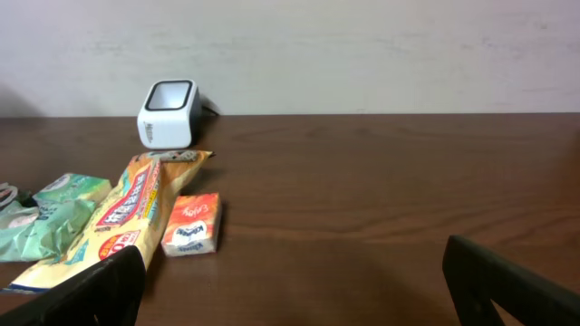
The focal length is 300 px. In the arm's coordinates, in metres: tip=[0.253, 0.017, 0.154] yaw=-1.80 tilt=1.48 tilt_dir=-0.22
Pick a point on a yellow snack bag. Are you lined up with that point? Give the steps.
Yellow snack bag: pixel (128, 222)
Spot straight below the gripper: below the image
Error right in the image ≈ -0.168 m
Error up in the image ≈ 0.159 m
Image right, in the arm's axes = (cos(yaw), sin(yaw)) = (cos(-1.80), sin(-1.80)) = (-0.227, -0.974)
Image up, in the arm's axes = (-sin(yaw), cos(yaw)) = (0.974, -0.227)
Move = error right × image right + error up × image up = -0.168 × (-0.227, -0.974) + 0.159 × (0.974, -0.227) = (0.193, 0.128) m
Target = tip + move = (0.253, 0.017) + (0.193, 0.128) = (0.446, 0.145) m
Distance to move = √(0.193² + 0.128²) = 0.232 m
Lined up (within 0.02 m)? 0.232 ≥ 0.02, so no
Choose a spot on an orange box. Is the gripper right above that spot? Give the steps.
Orange box: pixel (190, 236)
Spot straight below the gripper: below the image
Error right in the image ≈ -0.103 m
Error up in the image ≈ 0.152 m
Image right, in the arm's axes = (cos(yaw), sin(yaw)) = (cos(-1.80), sin(-1.80)) = (-0.227, -0.974)
Image up, in the arm's axes = (-sin(yaw), cos(yaw)) = (0.974, -0.227)
Move = error right × image right + error up × image up = -0.103 × (-0.227, -0.974) + 0.152 × (0.974, -0.227) = (0.171, 0.066) m
Target = tip + move = (0.253, 0.017) + (0.171, 0.066) = (0.424, 0.083) m
Distance to move = √(0.171² + 0.066²) = 0.183 m
Lined up (within 0.02 m)? 0.183 ≥ 0.02, so no
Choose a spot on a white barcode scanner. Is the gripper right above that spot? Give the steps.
White barcode scanner: pixel (169, 112)
Spot straight below the gripper: below the image
Error right in the image ≈ -0.201 m
Error up in the image ≈ 0.392 m
Image right, in the arm's axes = (cos(yaw), sin(yaw)) = (cos(-1.80), sin(-1.80)) = (-0.227, -0.974)
Image up, in the arm's axes = (-sin(yaw), cos(yaw)) = (0.974, -0.227)
Move = error right × image right + error up × image up = -0.201 × (-0.227, -0.974) + 0.392 × (0.974, -0.227) = (0.427, 0.107) m
Target = tip + move = (0.253, 0.017) + (0.427, 0.107) = (0.680, 0.124) m
Distance to move = √(0.427² + 0.107²) = 0.440 m
Lined up (within 0.02 m)? 0.440 ≥ 0.02, so no
